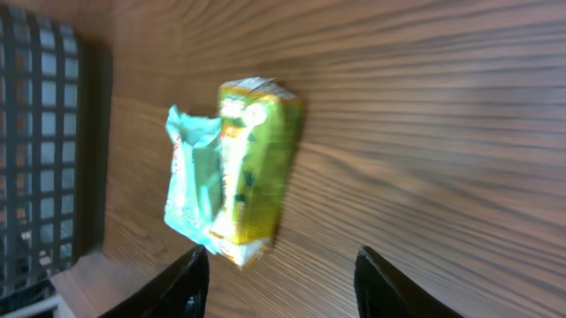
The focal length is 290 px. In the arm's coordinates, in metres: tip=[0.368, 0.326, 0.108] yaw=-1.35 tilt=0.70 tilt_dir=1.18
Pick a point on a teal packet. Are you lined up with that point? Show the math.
Teal packet: at (193, 203)
Spot straight below the gripper: (379, 204)
Offset right in the image ≈ -0.154 m
Offset up in the image ≈ -0.015 m
Image right, in the arm's axes = (cos(yaw), sin(yaw)) = (cos(-1.35), sin(-1.35)) = (0.219, -0.976)
Image up, in the arm's axes = (-sin(yaw), cos(yaw)) = (0.976, 0.219)
Move = offset right × image right + offset up × image up = -0.154 × (0.219, -0.976) + (-0.015) × (0.976, 0.219) = (-0.048, 0.147) m
New position = tip + move = (0.368, 0.326) + (-0.048, 0.147) = (0.320, 0.473) m
Length of the move = √((-0.048)² + 0.147²) = 0.155 m
Lined up (within 0.02 m)? 0.155 ≥ 0.02, so no
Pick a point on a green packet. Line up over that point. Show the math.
Green packet: at (260, 109)
Spot straight below the gripper: (379, 204)
Offset right in the image ≈ -0.066 m
Offset up in the image ≈ 0.061 m
Image right, in the arm's axes = (cos(yaw), sin(yaw)) = (cos(-1.35), sin(-1.35)) = (0.219, -0.976)
Image up, in the arm's axes = (-sin(yaw), cos(yaw)) = (0.976, 0.219)
Move = offset right × image right + offset up × image up = -0.066 × (0.219, -0.976) + 0.061 × (0.976, 0.219) = (0.045, 0.078) m
New position = tip + move = (0.368, 0.326) + (0.045, 0.078) = (0.413, 0.404) m
Length of the move = √(0.045² + 0.078²) = 0.090 m
Lined up before the move (within 0.02 m)? 0.090 ≥ 0.02, so no
